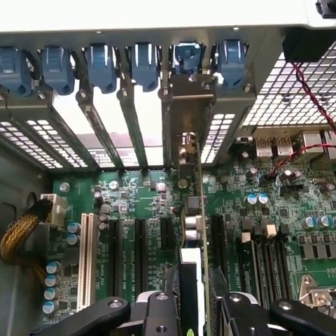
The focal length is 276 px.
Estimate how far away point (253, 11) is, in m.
0.10
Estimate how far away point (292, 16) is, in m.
0.10
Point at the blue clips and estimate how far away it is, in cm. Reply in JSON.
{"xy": [96, 66], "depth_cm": 12.2}
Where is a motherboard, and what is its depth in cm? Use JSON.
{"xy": [310, 231], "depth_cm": 22.4}
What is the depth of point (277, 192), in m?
0.23
